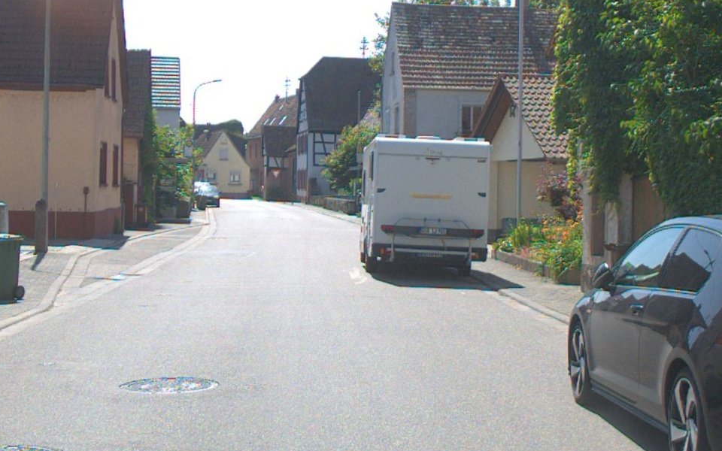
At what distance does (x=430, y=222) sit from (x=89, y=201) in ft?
52.1

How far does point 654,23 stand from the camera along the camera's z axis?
47.0ft

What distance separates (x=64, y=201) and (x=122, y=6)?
7.93 m

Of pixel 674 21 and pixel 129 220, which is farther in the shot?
pixel 129 220

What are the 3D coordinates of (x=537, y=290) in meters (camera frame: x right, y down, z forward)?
(3.04, 1.07, 21.32)

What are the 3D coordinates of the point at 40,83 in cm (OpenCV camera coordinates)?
(-964, -408, 3595)

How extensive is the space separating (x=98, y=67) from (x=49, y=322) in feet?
74.4

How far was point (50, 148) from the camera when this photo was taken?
3632 centimetres

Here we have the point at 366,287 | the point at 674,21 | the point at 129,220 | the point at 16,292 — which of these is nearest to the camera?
the point at 674,21

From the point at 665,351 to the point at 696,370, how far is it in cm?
44

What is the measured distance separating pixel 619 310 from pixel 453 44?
47986mm

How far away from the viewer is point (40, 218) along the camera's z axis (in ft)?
119

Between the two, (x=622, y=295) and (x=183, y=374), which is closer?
(x=622, y=295)

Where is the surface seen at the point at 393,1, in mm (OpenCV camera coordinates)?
(1510, -9996, 56790)

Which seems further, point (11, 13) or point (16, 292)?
point (11, 13)

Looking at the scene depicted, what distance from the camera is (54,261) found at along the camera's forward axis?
26.9m

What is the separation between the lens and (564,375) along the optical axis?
10916mm

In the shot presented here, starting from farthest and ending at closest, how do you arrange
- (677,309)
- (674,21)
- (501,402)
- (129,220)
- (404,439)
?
(129,220), (674,21), (501,402), (404,439), (677,309)

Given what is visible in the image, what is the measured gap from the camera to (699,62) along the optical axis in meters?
13.7

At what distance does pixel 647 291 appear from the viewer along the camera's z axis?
7.87 m

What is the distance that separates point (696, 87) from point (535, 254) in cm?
1382

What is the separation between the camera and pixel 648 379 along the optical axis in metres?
7.82

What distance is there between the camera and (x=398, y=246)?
2367 centimetres
